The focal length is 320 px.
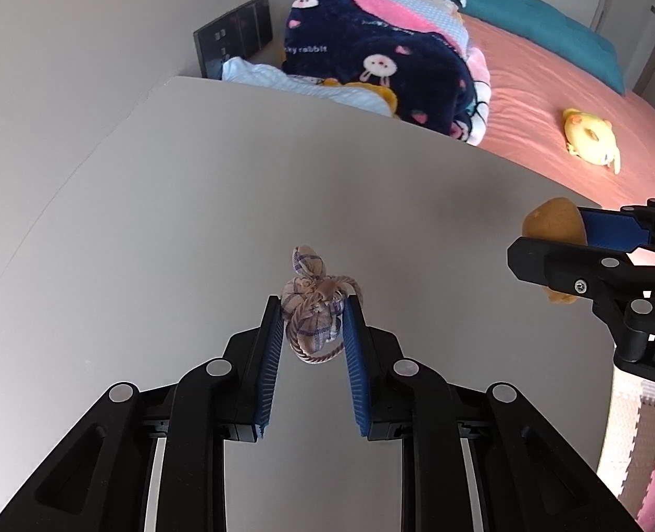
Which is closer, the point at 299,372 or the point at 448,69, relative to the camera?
the point at 299,372

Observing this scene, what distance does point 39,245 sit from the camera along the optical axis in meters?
0.19

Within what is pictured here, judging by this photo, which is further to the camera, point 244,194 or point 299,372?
point 244,194

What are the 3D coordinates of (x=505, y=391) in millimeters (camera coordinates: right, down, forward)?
(45, 33, 68)

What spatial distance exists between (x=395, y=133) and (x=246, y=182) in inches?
5.24

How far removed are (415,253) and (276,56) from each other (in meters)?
0.45

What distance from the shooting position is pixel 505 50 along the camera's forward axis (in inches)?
37.86

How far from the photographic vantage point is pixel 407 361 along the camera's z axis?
82mm

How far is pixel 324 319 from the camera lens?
109mm

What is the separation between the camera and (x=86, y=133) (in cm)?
21.8

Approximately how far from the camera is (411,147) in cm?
24.6

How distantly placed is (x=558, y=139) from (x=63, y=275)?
1.09 m

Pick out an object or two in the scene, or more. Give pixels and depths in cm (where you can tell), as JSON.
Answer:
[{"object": "yellow plush", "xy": [592, 141]}, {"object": "teal pillow", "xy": [543, 27], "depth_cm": 101.1}, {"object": "grey tabletop", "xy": [156, 243], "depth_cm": 19.5}, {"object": "brown plush", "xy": [551, 225], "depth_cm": 10.7}, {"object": "coral sheet", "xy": [574, 102], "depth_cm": 83.8}, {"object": "small plaid fabric scrunchie", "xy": [314, 316], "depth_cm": 10.8}]

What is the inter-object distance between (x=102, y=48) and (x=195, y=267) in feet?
0.76

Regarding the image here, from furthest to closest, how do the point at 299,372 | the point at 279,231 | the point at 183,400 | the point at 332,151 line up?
the point at 332,151 > the point at 279,231 > the point at 299,372 > the point at 183,400

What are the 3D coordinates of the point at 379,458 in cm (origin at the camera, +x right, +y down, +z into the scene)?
(2.8, 10.1, 14.6)

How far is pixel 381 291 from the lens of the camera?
189 mm

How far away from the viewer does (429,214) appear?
0.706 ft
